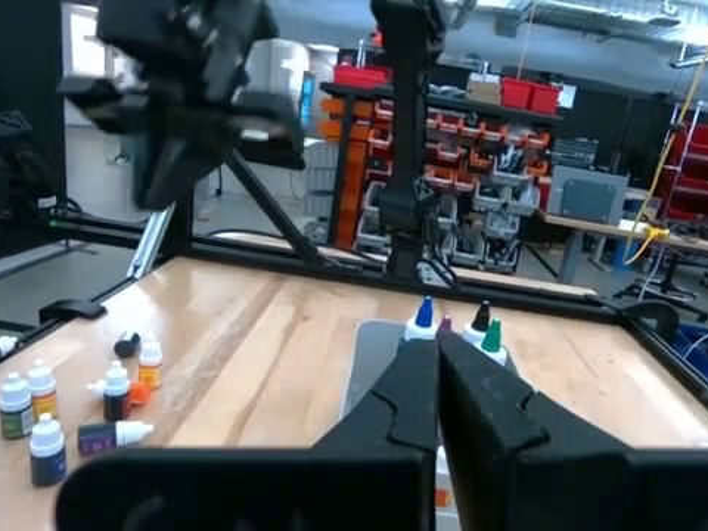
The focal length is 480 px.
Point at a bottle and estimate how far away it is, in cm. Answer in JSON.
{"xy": [18, 419], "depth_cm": 33.8}
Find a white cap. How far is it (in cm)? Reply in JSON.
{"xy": [47, 443], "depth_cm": 30.0}
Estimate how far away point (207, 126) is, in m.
0.34
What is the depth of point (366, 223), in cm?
243.4
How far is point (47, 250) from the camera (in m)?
2.82
